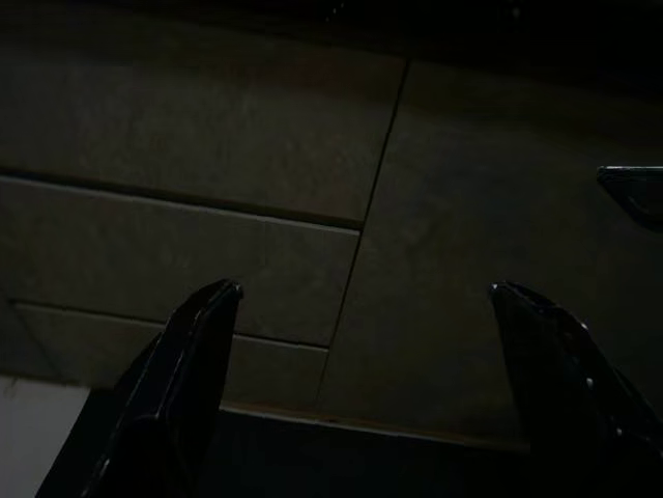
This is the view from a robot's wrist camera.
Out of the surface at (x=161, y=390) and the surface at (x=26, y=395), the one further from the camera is the surface at (x=26, y=395).
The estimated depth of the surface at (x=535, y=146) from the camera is 13.9 inches.
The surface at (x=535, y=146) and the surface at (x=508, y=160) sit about 0.9 inches from each other.
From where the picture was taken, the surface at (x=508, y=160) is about 14.4 inches away.
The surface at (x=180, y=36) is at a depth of 12.6 inches.
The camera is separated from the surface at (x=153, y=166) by 16.1 inches.
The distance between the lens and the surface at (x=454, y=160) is 14.6 inches.
